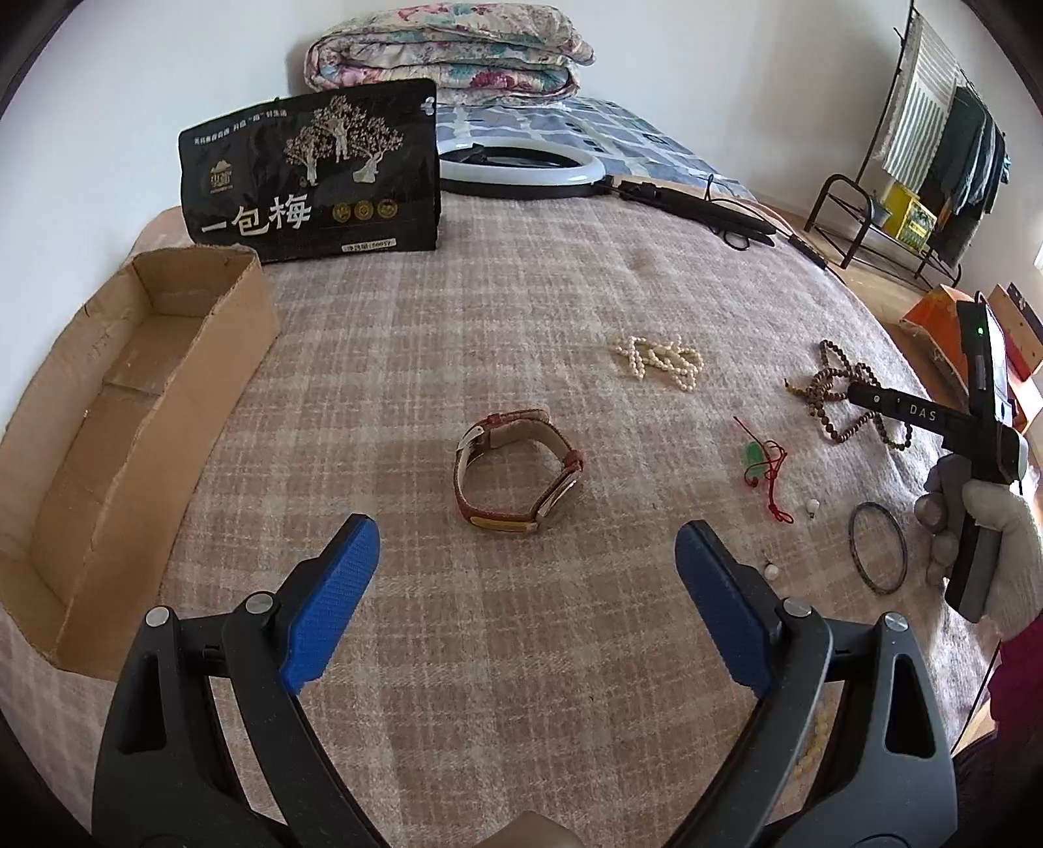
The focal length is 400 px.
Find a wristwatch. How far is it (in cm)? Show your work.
Pixel: (505, 428)
Opposite edges: (469, 429), (553, 513)
Apparent size = √((553 - 469)² + (513 - 429)²) = 119 px
True size ≈ 5.4 cm
Distance = focal length · true size / apparent size = 400 · 5.4 / 119 = 18.2 cm
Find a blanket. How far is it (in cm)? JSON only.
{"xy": [497, 66], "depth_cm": 75.4}
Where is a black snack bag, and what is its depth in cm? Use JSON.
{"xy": [327, 172], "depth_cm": 24.7}
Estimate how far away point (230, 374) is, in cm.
18.5
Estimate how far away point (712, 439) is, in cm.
22.0
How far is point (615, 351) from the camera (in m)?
0.26
